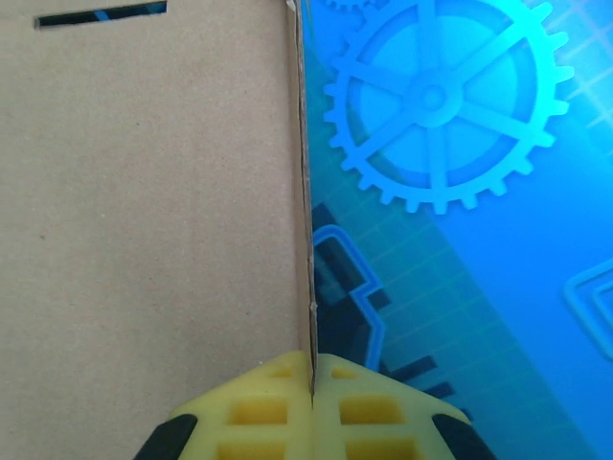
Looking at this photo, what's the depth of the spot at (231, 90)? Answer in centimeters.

Roughly 15.0 cm

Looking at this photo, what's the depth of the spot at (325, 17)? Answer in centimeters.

Roughly 50.1 cm

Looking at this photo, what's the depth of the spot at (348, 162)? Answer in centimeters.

Roughly 52.2 cm

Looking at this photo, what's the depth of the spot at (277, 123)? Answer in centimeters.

Roughly 14.0 cm

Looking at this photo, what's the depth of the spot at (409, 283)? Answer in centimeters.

Roughly 51.7 cm

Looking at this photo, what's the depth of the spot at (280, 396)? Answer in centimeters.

Roughly 7.2 cm

